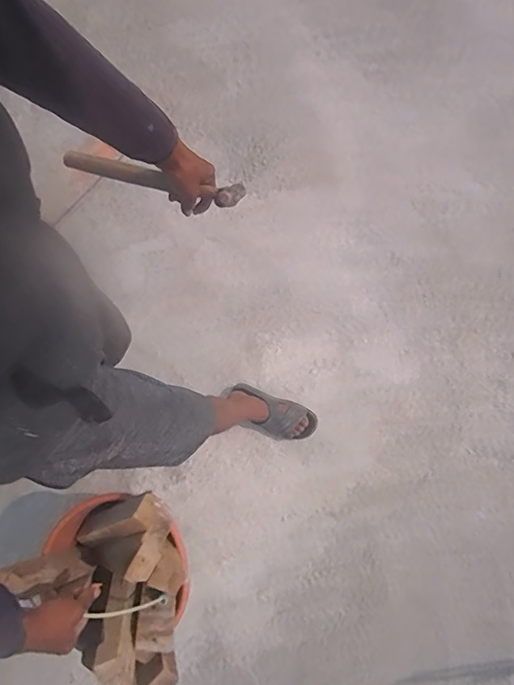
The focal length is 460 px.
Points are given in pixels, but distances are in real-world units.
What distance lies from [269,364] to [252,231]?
1.678 feet

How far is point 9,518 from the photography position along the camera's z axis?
139.0cm

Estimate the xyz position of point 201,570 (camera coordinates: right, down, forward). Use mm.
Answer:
(-171, 693, 1416)

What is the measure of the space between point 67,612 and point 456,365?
1.356 m

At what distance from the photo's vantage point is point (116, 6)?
6.649 feet

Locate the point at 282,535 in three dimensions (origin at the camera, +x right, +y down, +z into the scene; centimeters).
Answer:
(7.8, 58.8, 142.5)

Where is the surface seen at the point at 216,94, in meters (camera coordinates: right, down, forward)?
(-0.167, -1.024, 1.888)

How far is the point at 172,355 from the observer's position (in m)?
1.545

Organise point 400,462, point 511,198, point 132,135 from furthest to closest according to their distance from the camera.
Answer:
point 511,198
point 400,462
point 132,135

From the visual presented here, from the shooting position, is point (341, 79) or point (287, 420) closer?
point (287, 420)

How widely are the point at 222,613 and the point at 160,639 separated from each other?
709 millimetres

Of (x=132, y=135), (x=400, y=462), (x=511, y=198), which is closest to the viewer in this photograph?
(x=132, y=135)

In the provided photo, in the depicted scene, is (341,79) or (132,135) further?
(341,79)

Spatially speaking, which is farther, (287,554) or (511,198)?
(511,198)

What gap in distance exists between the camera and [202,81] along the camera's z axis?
190.4 centimetres

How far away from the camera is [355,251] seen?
5.526 feet

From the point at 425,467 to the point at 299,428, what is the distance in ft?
1.498

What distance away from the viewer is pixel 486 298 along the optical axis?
1628 mm

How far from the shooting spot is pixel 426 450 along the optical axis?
5.023 feet

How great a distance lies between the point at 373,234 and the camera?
1687 mm

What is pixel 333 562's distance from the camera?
4.586ft

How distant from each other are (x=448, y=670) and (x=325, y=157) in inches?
67.49

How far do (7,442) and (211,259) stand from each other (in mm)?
1236
